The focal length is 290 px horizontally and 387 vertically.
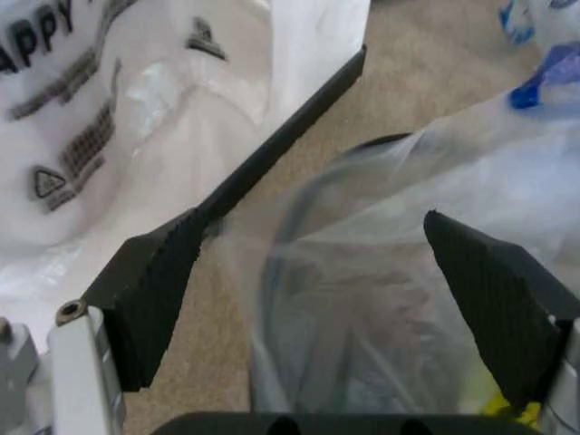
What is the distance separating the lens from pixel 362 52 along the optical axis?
0.63m

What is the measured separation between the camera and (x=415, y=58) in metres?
0.72

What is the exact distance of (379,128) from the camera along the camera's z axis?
598 millimetres

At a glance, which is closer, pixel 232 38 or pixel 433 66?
pixel 232 38

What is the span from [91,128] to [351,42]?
1.644ft

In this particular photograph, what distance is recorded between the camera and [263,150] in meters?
0.48

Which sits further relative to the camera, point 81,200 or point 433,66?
point 433,66

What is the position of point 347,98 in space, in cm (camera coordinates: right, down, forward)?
(12.6, -19.5, 63.4)

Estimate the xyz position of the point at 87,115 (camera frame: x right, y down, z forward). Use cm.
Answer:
(-14.0, -5.4, 20.1)

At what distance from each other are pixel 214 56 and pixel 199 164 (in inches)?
4.79

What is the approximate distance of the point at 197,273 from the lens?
426 millimetres

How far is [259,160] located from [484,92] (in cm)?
54.9

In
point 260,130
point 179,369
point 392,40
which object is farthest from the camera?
point 392,40

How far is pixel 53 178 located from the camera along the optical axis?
7.74 inches

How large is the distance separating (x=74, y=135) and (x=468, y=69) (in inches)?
32.05

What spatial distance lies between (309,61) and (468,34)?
1.870 feet

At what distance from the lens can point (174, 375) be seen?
0.36 metres

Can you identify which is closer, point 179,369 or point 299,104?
point 179,369

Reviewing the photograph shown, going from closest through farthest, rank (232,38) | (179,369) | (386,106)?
(232,38) < (179,369) < (386,106)

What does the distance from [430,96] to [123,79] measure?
0.62m

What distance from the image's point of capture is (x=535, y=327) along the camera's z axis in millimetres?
76

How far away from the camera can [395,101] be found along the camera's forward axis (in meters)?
0.64

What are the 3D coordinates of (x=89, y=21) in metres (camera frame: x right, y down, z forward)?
(-0.128, -0.095, 0.186)
